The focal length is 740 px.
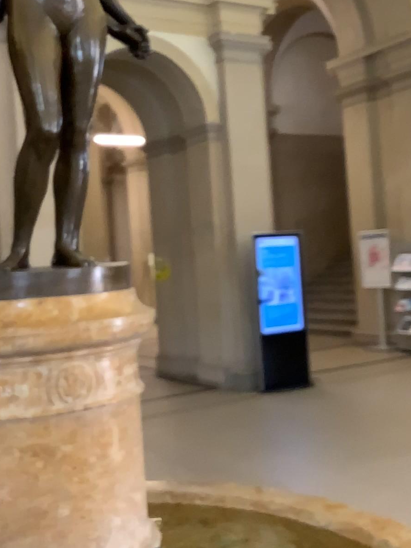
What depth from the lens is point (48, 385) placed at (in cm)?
144

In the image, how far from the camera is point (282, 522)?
230 cm

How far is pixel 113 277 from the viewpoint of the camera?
152 centimetres

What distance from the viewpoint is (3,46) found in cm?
146

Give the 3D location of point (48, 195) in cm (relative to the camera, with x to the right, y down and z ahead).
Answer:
(-32, -16, 152)

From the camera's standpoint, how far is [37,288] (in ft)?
4.75

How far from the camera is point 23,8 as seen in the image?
144 centimetres

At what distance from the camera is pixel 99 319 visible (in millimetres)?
1460

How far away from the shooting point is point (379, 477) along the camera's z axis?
486 centimetres

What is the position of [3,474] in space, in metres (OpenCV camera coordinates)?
(-0.39, 0.38, 1.44)

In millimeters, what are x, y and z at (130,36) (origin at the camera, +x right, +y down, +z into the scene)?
(-174, -553, 1707)

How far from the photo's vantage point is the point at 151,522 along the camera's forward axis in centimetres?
167
